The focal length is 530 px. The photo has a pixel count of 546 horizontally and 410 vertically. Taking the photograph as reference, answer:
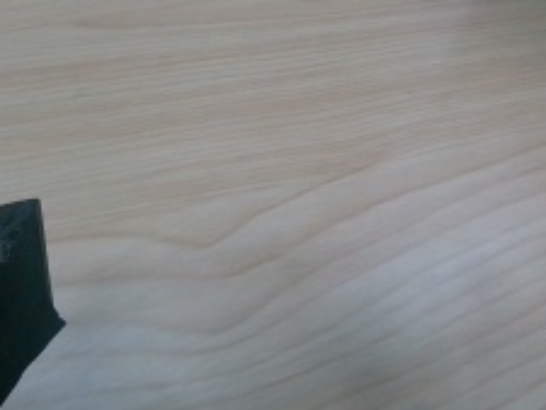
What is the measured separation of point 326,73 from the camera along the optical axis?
0.19m

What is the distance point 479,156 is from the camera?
0.565ft

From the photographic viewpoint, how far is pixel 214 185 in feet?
0.52

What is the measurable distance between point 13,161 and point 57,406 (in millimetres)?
78

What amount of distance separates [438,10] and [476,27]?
0.057 feet

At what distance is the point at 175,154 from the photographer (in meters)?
0.16

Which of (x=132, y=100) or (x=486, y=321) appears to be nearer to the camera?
(x=486, y=321)

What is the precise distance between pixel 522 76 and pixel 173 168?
5.26 inches

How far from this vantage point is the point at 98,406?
0.12 metres

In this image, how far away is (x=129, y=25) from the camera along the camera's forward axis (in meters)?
0.20

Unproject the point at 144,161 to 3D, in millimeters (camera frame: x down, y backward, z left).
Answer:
(-13, -161, 40)

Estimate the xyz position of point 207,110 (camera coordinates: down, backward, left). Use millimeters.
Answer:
(-32, -176, 22)

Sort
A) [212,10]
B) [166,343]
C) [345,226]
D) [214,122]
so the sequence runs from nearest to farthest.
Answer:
[166,343], [345,226], [214,122], [212,10]

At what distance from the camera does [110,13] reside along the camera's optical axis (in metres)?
0.20

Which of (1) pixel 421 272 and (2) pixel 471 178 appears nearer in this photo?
(1) pixel 421 272

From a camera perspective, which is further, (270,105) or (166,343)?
(270,105)

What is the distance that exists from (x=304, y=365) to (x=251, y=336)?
1.5 cm

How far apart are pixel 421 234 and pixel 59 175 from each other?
10.8 centimetres

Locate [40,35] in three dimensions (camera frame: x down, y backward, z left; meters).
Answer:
(-0.064, -0.193, 0.088)

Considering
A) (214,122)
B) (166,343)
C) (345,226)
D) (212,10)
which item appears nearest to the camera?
(166,343)

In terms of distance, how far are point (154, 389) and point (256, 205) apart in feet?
0.19

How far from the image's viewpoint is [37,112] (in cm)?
17.0

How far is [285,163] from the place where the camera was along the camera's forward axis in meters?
0.17
